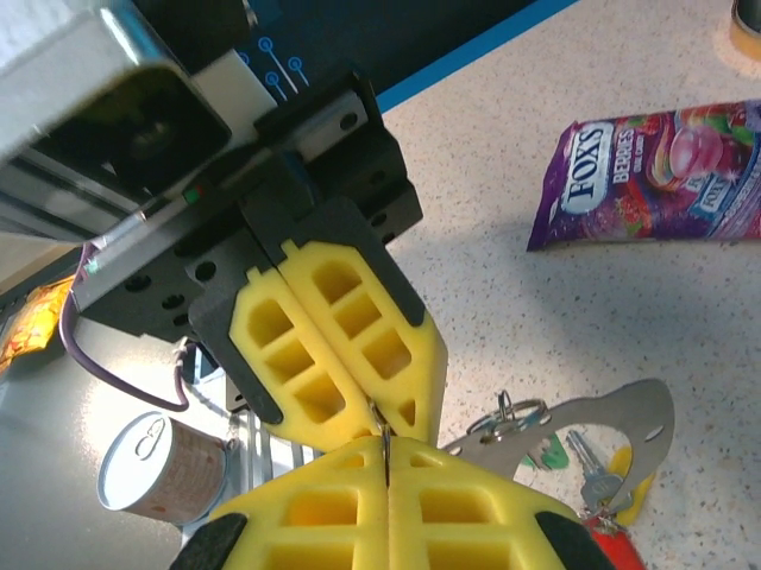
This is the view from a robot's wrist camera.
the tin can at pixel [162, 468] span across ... 9.5 cm
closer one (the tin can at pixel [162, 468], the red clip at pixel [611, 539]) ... the red clip
